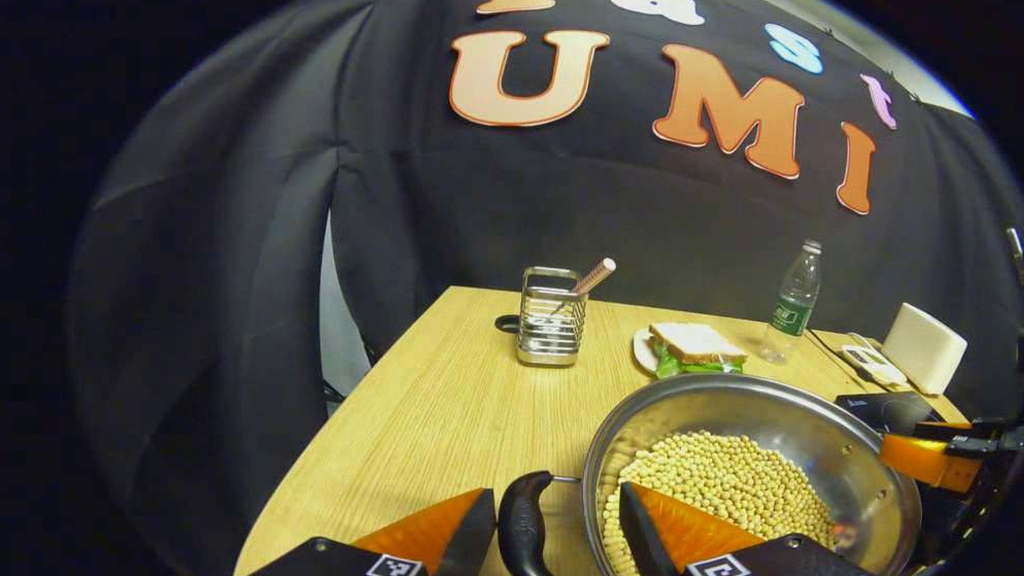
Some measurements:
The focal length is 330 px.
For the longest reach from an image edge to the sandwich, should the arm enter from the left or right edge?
left
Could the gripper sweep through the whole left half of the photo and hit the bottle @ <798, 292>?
no
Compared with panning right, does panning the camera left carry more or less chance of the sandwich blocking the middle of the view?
less
